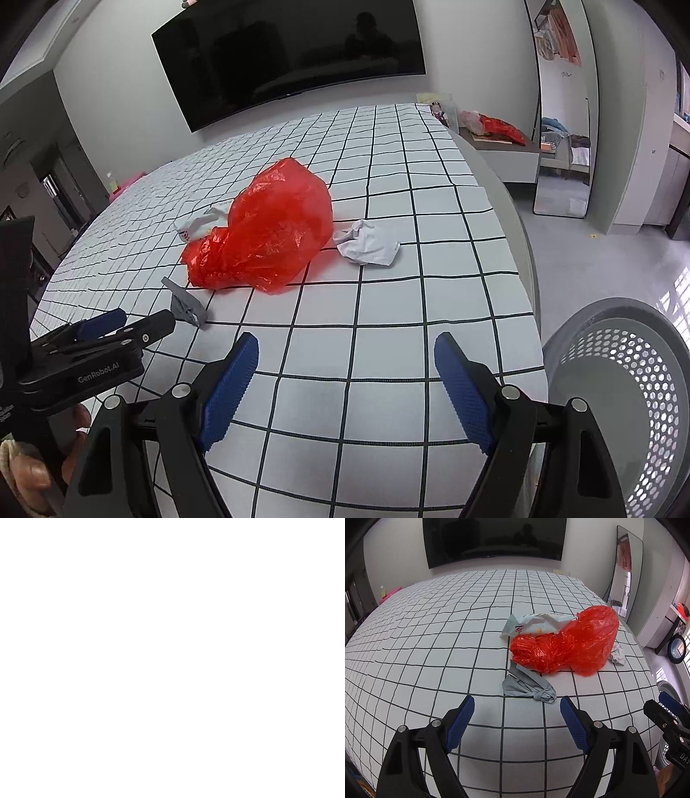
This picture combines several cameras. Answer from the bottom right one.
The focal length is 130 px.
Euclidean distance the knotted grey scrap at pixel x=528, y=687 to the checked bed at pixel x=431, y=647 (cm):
18.4
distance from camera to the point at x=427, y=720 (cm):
12.7
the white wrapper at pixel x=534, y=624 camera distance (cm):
16.9
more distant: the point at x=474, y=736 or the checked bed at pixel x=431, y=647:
checked bed at pixel x=431, y=647
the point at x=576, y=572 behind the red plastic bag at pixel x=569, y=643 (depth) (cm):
91.9
